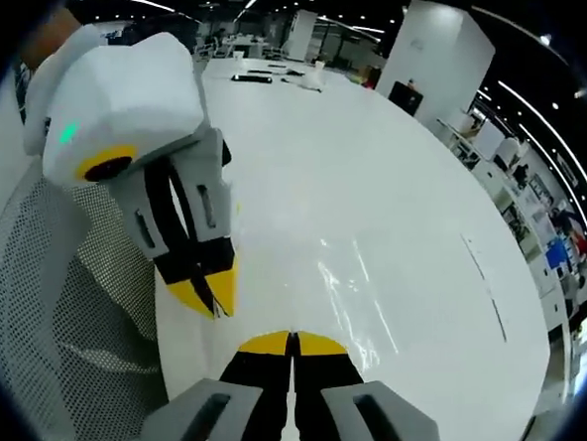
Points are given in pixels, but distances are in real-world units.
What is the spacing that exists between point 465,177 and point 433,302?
2.391 feet

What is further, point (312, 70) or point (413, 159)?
point (312, 70)

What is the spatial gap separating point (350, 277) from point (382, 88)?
2639 mm

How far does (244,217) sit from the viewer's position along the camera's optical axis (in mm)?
264

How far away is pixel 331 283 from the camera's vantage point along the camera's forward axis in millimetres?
234

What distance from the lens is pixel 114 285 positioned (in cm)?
14.6

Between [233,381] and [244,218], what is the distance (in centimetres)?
22.2

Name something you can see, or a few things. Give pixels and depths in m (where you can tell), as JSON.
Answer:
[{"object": "table", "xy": [388, 165], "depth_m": 0.456}, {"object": "bag", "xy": [354, 292], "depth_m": 0.232}, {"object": "chair", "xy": [61, 304]}]

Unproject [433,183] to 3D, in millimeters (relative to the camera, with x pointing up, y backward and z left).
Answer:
(107, -484, -391)

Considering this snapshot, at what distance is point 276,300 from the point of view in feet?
0.679

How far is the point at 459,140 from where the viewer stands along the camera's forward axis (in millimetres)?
1663

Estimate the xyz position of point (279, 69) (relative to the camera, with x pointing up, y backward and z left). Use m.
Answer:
(0.829, -0.927, 0.074)

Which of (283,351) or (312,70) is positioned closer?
(283,351)

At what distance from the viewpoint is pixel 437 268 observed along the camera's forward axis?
0.290 metres

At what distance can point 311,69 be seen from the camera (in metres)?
1.149

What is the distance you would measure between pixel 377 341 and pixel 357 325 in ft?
0.108

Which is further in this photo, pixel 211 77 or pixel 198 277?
pixel 211 77

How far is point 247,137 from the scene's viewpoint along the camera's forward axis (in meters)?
0.384
